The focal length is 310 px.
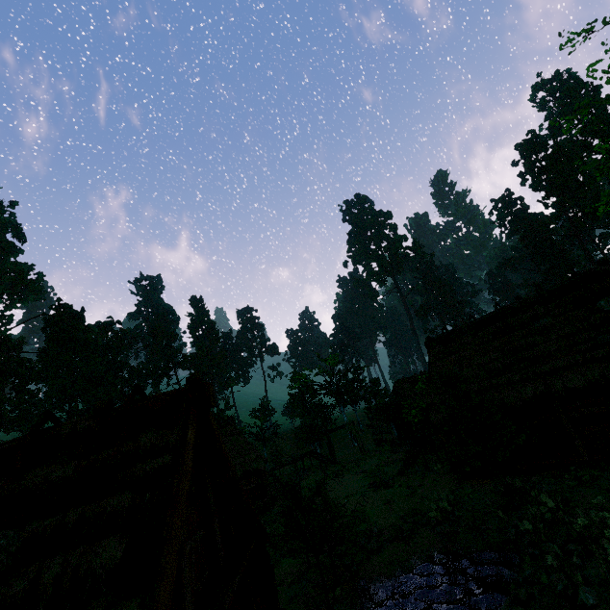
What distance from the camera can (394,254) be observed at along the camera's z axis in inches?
2722

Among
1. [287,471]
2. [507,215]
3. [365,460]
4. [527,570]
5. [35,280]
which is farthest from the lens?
[507,215]

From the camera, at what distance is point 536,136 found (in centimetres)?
6118

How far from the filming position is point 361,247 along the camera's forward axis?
75.2 m

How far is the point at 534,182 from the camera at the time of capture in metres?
62.2

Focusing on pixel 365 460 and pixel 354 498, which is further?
pixel 365 460

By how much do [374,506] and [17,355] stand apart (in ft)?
150

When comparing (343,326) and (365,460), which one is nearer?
(365,460)

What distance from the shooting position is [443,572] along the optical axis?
12.0 metres

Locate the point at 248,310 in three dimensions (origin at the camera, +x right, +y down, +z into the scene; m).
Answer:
(-14.21, 1.39, 77.86)

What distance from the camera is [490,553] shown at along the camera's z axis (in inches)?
465

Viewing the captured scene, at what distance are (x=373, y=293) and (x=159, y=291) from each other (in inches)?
2081

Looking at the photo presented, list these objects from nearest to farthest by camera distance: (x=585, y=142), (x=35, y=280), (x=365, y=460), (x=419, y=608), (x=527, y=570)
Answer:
1. (x=527, y=570)
2. (x=419, y=608)
3. (x=365, y=460)
4. (x=35, y=280)
5. (x=585, y=142)

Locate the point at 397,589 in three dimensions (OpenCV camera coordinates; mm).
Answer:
(3586, 10982, 11863)

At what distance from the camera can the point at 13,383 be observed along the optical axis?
129 ft

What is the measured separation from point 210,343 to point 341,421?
1274 inches

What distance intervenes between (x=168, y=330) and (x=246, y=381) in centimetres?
2014

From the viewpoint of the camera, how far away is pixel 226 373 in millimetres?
68047

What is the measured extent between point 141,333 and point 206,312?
14.0 meters

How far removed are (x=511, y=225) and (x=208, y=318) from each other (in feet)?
232

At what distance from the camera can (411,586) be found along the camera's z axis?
11869 millimetres

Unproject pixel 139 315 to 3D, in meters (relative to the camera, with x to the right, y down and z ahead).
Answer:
(-37.92, 2.36, 70.50)
